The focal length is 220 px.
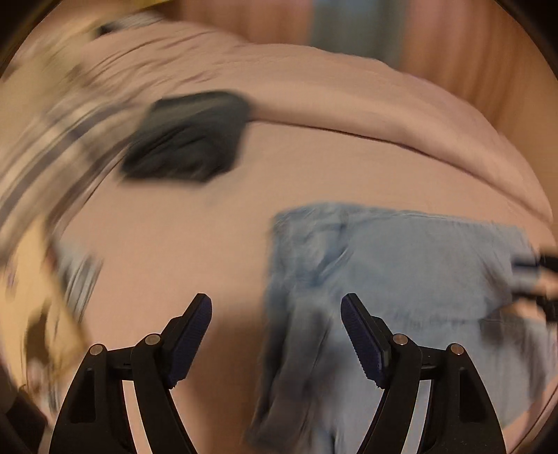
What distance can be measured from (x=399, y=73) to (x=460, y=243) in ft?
3.29

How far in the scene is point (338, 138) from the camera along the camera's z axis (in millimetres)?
400

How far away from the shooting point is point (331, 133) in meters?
0.41

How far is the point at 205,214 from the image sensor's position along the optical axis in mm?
269

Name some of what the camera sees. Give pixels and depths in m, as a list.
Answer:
- light blue pants (412,265): 0.231 m
- pink bed (349,168): 0.341 m
- dark folded garment (188,140): 0.264 m

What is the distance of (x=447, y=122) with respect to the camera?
422 mm

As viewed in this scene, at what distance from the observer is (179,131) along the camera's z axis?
272mm

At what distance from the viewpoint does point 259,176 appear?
316mm

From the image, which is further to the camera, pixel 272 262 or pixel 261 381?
pixel 272 262

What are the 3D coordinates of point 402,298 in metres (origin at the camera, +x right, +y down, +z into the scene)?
(0.134, 0.064, 0.206)

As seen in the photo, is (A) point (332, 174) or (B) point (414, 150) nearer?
(A) point (332, 174)

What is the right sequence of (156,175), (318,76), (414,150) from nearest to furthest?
(156,175), (414,150), (318,76)

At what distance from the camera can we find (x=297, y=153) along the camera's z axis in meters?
0.36

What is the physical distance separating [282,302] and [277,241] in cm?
7.3

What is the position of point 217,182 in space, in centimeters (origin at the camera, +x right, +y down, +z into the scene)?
(-9.2, -8.4, 30.6)

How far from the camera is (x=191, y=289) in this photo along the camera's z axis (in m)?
0.21

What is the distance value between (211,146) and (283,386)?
0.29 m

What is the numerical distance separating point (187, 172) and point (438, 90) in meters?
1.24
